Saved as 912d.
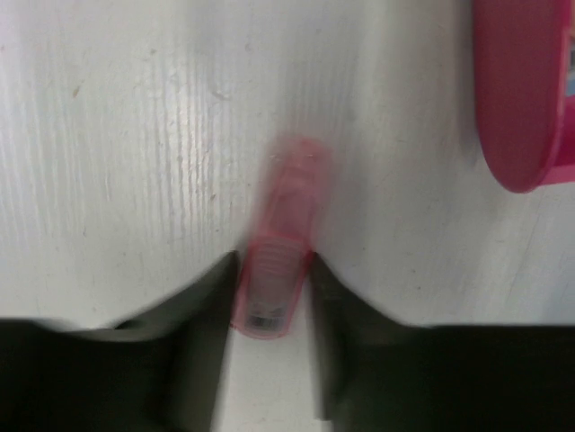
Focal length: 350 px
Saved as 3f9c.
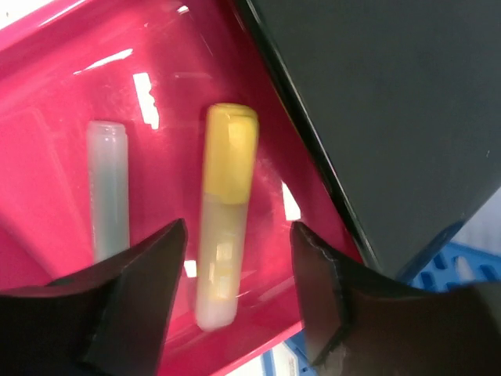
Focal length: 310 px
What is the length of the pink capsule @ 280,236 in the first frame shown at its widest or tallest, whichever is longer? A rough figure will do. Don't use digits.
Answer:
Nine centimetres
